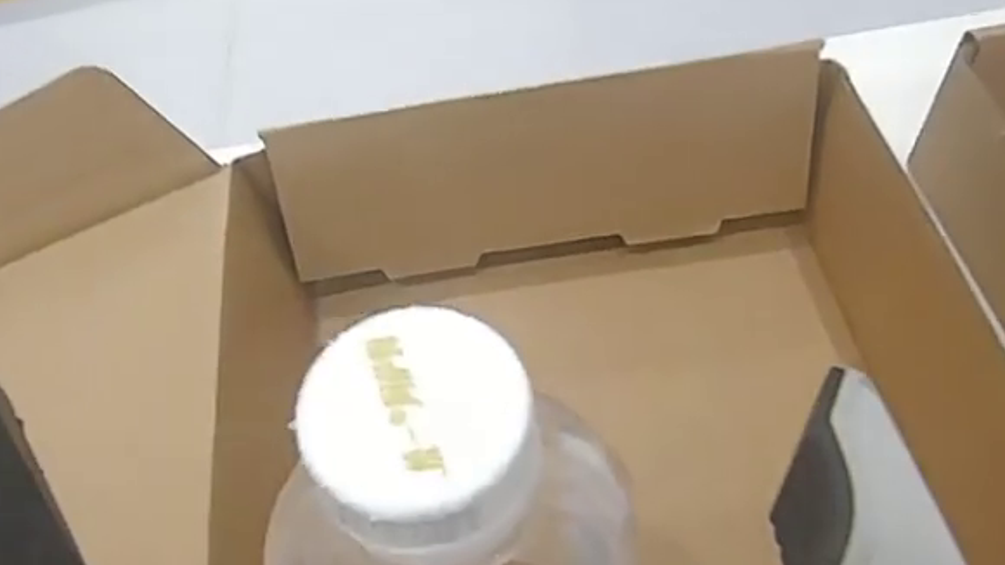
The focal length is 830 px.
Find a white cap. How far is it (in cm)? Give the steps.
Pixel: (411, 422)
Endpoints: (417, 307), (417, 552)
Size in the image = 552 − 307 = 245 px
True size ≈ 3.0 cm
Depth = focal length × true size ÷ size in the image = 830 × 3.0 ÷ 245 = 10.2 cm
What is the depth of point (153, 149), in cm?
30.5
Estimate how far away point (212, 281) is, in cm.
27.7
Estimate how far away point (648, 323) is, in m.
0.314
